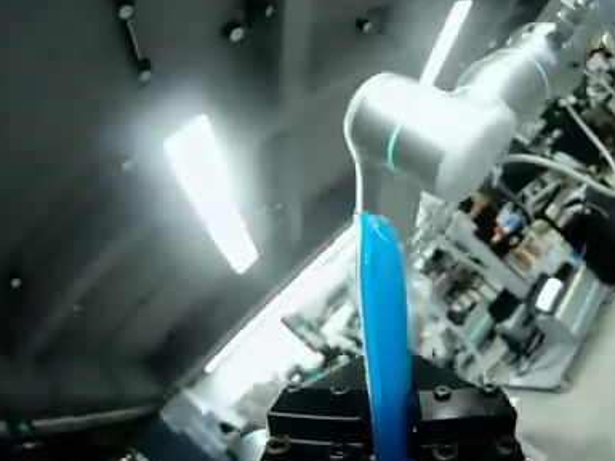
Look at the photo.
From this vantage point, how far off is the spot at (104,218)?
The spot at (104,218) sits about 253.8 centimetres away.
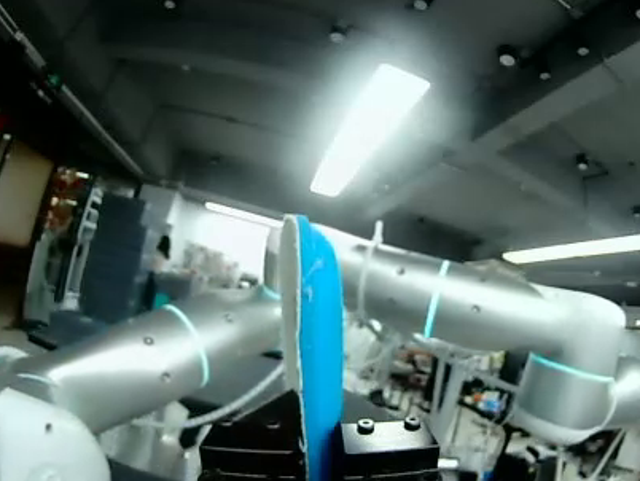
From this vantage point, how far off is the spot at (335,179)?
The spot at (335,179) sits about 321.5 centimetres away.
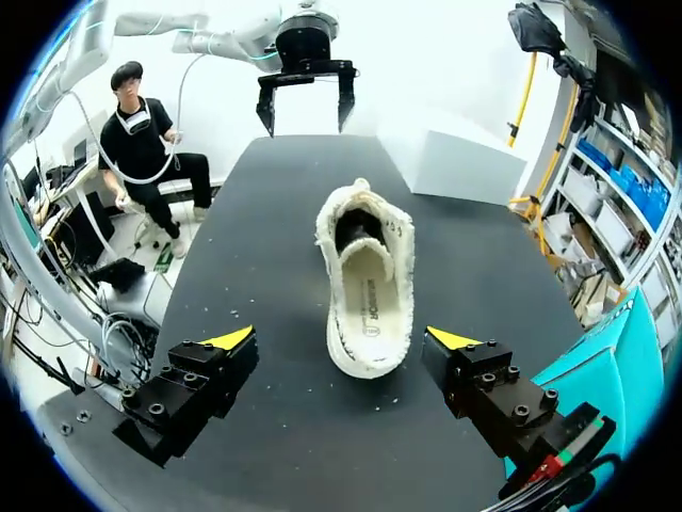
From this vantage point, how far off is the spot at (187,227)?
The spot at (187,227) sits about 138.8 centimetres away.
